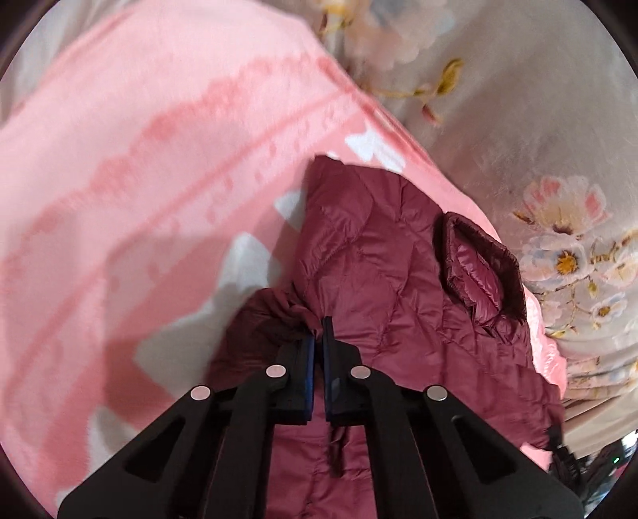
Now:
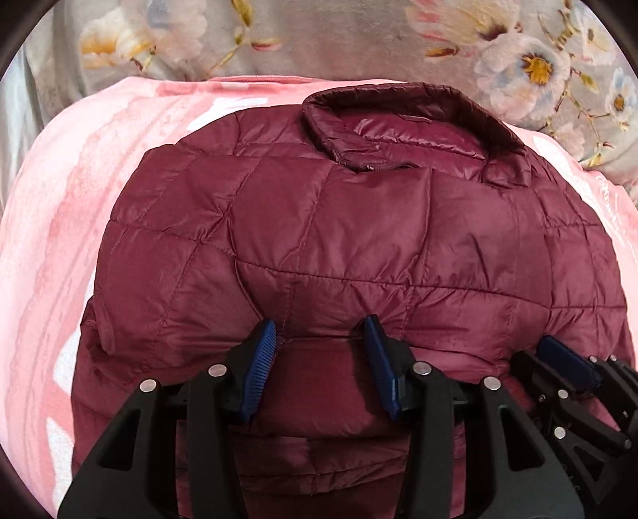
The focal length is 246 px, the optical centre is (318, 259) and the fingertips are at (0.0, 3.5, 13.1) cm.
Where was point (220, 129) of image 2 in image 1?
[389, 186]
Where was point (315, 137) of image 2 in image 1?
[440, 249]
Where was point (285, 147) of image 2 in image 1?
[425, 245]
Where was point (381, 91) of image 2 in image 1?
[486, 240]
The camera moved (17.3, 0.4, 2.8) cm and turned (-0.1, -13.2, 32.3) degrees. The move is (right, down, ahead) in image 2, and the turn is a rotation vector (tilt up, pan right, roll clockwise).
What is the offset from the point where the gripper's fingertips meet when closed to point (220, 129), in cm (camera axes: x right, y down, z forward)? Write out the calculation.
Same point in image 1: (389, 186)
Lens distortion: too large to triangulate
Depth by eye ≈ 20.8 cm
Right of the camera ≈ -9.8 cm
Down from the camera ≈ -13.1 cm
From the fingertips = (right, down, depth) - fingertips = (-9.8, -13.1, 20.8) - (0.0, 3.5, 13.1) = (-9.8, -16.6, 7.7) cm
Between the fingers? no
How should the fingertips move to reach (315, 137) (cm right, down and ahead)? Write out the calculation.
Same point in image 1: (440, 249)
Lens distortion: too large to triangulate
Depth by eye ≈ 19.9 cm
Right of the camera ≈ -0.3 cm
Down from the camera ≈ -10.7 cm
From the fingertips = (right, down, depth) - fingertips = (-0.3, -10.7, 19.9) - (0.0, 3.5, 13.1) = (-0.3, -14.2, 6.8) cm
Between the fingers? no
